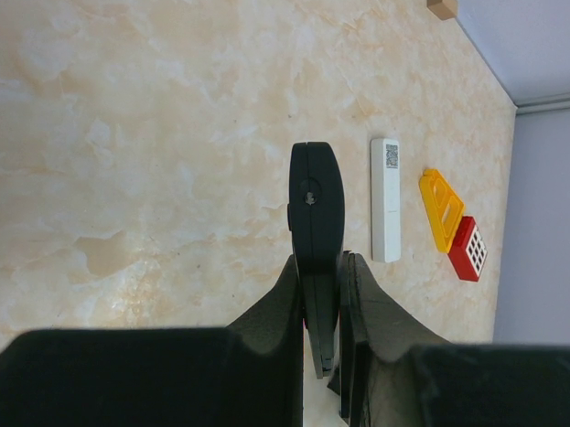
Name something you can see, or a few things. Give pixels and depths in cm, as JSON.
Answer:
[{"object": "black remote", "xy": [317, 193], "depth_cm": 10.0}]

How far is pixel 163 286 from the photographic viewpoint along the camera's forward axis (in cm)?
30.4

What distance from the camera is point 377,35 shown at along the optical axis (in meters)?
0.475

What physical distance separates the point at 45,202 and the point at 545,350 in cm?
27.6

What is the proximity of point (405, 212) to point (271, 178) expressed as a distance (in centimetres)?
24.2

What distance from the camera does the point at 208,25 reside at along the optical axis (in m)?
0.322

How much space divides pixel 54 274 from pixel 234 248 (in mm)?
132

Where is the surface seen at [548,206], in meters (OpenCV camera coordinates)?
(0.578, -0.016, 0.803)

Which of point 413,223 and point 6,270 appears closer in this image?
point 6,270

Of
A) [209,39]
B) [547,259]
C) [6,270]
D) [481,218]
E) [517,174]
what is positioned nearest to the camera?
[6,270]

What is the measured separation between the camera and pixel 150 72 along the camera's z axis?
0.293 meters

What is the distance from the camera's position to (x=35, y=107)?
248mm

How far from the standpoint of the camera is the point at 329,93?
16.54 inches

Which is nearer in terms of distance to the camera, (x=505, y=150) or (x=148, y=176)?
(x=148, y=176)

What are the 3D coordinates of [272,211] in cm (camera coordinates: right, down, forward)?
(-1.1, -0.2, 37.1)

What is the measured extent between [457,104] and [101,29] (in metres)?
0.547

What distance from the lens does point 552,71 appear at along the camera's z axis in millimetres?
736

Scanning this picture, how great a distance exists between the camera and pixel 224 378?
3.4 centimetres
